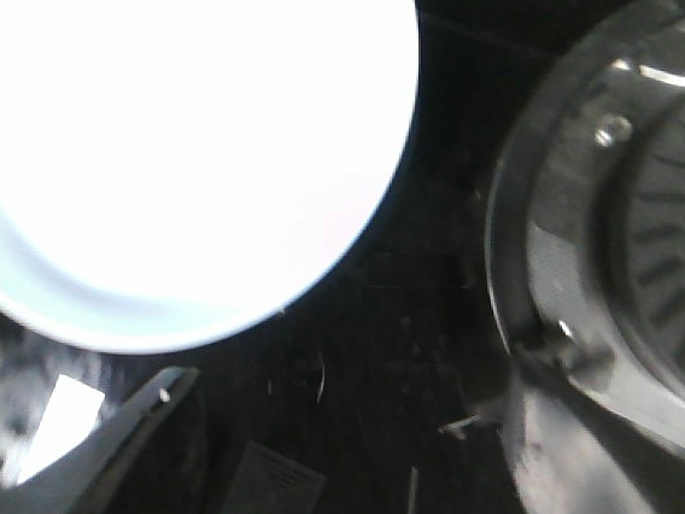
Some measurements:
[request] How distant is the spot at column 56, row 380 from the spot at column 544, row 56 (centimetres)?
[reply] 21.1 centimeters.
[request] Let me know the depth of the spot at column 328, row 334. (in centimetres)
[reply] 21.0 centimeters.
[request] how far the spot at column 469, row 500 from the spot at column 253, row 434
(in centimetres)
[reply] 7.7 centimeters.
